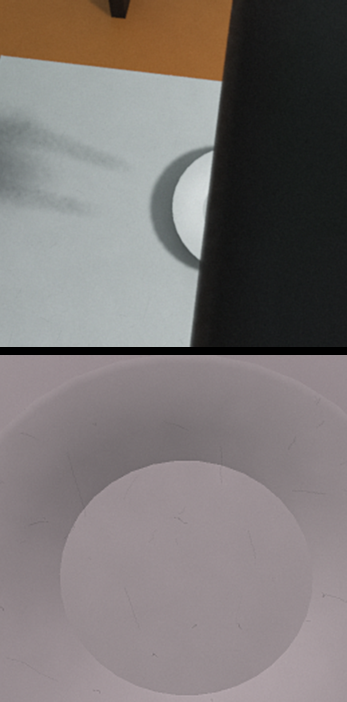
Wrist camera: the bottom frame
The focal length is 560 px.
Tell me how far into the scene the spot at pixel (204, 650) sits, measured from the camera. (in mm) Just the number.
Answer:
231
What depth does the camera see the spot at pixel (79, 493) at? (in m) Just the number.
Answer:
0.21
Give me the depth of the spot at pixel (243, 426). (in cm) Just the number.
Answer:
20
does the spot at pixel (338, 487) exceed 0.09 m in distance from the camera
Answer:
Yes.
